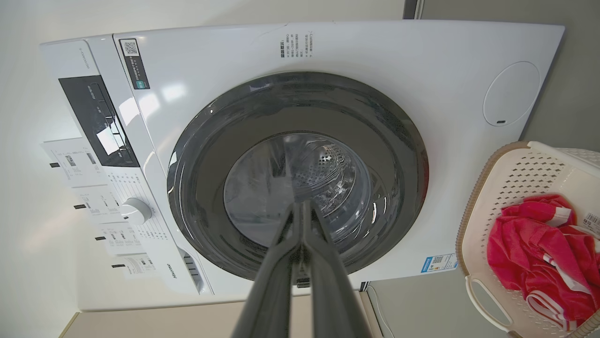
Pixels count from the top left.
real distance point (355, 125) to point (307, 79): 11.4 cm.
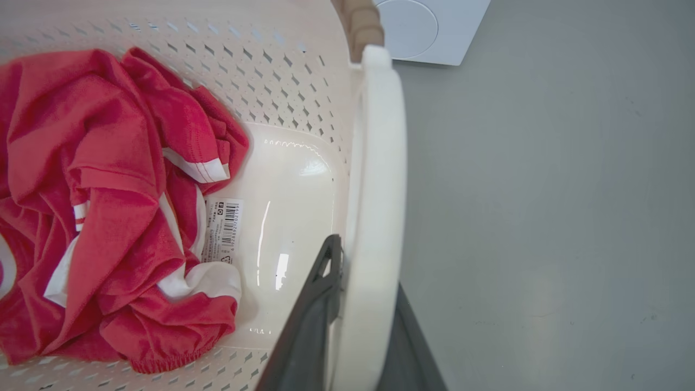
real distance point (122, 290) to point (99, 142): 8.3 cm.
